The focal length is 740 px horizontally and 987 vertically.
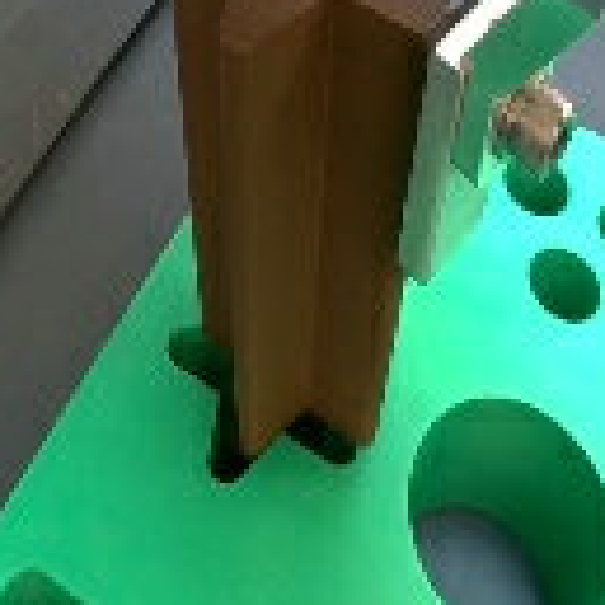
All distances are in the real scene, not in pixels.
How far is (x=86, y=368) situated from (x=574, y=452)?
0.161 meters

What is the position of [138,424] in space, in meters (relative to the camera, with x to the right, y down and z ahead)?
(-0.043, 0.024, 0.193)

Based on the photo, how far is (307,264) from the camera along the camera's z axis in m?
0.148

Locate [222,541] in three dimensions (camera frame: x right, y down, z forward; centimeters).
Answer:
(-2.0, 4.4, 18.0)

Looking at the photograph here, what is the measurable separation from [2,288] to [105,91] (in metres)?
0.091

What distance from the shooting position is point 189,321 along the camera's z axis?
0.690 ft

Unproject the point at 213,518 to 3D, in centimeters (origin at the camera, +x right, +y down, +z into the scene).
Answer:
(-2.2, 4.0, 18.3)

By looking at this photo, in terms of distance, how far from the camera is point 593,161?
252 mm

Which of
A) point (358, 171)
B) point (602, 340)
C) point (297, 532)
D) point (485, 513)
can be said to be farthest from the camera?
point (485, 513)

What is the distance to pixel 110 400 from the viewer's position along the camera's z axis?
0.642ft

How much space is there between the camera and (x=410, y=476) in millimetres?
197

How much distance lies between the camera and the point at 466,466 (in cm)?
22.5

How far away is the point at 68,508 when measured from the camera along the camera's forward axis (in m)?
0.181

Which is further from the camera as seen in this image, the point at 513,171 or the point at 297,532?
the point at 513,171

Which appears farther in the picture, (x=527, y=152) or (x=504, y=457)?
(x=504, y=457)

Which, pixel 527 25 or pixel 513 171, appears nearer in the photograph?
pixel 527 25

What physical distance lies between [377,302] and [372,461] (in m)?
0.055

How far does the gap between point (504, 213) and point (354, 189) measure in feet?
0.385

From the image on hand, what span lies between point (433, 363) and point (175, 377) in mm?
72

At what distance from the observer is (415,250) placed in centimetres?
12.8

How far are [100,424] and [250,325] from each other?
6.6 centimetres

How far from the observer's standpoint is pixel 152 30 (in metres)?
0.352

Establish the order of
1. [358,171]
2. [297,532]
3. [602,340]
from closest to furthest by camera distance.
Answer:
[358,171]
[297,532]
[602,340]
